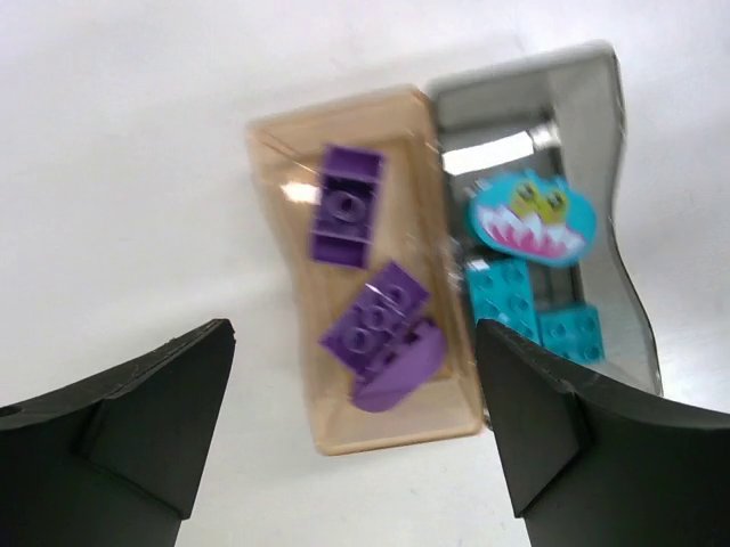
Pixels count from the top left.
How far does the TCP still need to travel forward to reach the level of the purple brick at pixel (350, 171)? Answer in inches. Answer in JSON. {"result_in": 3.8}
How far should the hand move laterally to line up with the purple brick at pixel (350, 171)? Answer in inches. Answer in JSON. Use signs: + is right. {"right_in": -0.1}
